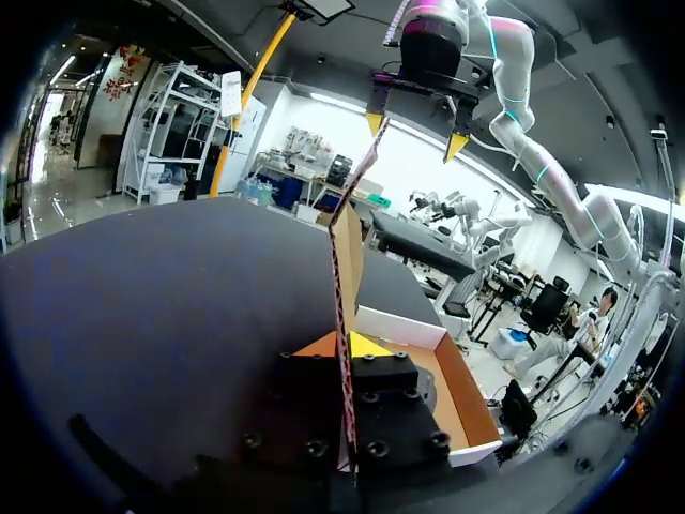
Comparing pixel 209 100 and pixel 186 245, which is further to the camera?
pixel 209 100

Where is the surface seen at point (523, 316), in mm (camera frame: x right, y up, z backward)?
(2554, -926, -2365)

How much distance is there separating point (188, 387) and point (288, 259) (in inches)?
12.33

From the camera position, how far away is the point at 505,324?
9.377 ft

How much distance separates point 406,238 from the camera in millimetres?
1354

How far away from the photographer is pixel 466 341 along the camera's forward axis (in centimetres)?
178.2

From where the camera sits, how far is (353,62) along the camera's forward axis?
10.790 ft

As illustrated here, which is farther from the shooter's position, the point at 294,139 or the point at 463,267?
the point at 294,139

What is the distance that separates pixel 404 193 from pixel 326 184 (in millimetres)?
1642

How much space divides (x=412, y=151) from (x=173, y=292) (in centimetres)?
497.9

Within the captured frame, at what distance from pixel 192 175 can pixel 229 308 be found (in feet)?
11.768

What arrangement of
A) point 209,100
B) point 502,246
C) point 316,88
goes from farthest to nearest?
point 316,88, point 209,100, point 502,246

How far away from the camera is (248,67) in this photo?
319.6cm

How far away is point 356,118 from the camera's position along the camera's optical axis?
4.279m

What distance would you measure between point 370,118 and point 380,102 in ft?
0.085

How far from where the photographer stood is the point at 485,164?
3988 mm

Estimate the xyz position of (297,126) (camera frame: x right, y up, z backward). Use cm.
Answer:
(-105.5, 278.1, -443.4)

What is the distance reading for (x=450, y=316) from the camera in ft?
5.359

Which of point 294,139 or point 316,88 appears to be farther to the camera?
point 294,139

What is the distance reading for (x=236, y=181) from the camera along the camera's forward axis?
13.058 feet

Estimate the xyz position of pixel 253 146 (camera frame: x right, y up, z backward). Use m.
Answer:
(-1.855, 2.142, -3.986)

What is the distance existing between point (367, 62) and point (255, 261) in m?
4.570

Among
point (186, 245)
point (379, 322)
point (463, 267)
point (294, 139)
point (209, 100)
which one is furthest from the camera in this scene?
point (294, 139)
